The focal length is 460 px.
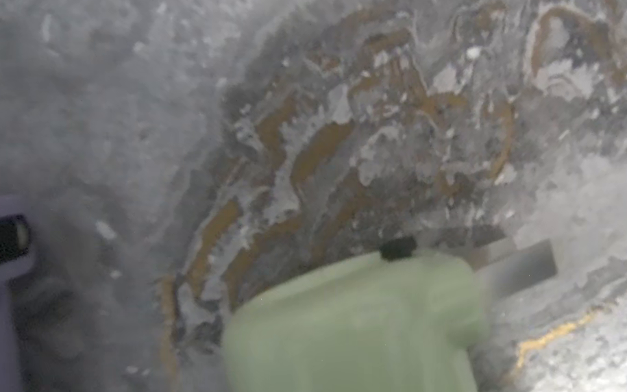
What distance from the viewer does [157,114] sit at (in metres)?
0.091

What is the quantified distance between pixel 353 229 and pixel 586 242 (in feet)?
0.153

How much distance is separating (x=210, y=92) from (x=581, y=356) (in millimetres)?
87

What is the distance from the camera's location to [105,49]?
0.091 meters

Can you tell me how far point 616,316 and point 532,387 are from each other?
0.88 inches

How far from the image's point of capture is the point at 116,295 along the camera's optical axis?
0.094 metres

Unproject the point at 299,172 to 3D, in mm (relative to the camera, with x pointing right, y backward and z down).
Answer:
(-2, -88, -4)

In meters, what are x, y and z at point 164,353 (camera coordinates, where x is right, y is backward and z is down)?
(-0.027, -0.094, 0.029)

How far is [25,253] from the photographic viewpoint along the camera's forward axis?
0.291 feet

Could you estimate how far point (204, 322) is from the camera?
93 mm

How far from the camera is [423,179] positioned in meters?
0.086

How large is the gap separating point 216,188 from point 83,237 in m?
0.025

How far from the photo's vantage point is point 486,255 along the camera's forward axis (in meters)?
0.083

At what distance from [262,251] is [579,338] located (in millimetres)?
66

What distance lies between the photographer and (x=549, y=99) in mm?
81

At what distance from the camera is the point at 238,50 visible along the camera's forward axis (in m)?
0.088

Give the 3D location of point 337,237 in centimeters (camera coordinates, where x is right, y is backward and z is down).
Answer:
(0.5, -8.9, 0.8)
